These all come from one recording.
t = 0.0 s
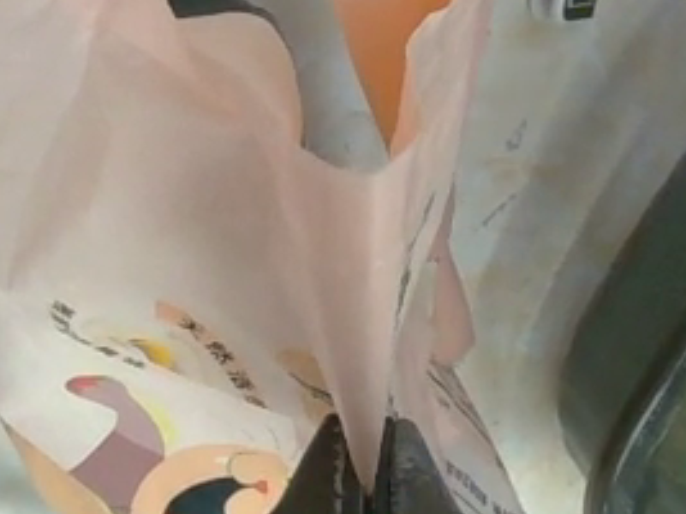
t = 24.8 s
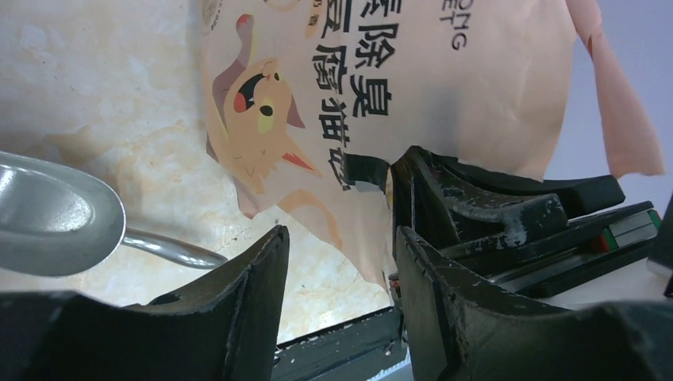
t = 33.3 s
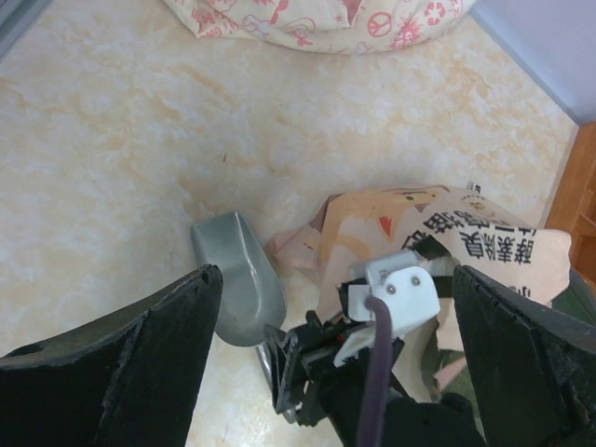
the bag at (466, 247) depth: 31.7 cm
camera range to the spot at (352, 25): 45.8 cm
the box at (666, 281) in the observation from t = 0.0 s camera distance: 34.1 cm
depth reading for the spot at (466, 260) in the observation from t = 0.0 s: 35.3 cm
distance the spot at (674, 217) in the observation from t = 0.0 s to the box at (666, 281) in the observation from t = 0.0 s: 2.6 cm
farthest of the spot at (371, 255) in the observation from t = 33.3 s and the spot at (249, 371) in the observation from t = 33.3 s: the spot at (249, 371) in the observation from t = 33.3 s
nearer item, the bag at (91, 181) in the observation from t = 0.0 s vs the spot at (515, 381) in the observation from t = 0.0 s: the bag at (91, 181) in the observation from t = 0.0 s
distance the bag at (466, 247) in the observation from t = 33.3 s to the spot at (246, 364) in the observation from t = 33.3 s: 27.2 cm
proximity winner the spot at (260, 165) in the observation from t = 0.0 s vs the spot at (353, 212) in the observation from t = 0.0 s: the spot at (353, 212) in the observation from t = 0.0 s
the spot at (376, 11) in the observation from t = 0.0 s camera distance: 14.2 cm
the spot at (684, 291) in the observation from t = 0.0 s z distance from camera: 33.0 cm
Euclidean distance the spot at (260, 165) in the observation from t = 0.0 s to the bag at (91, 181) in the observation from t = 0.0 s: 3.0 cm
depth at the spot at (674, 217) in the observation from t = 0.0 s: 35.6 cm
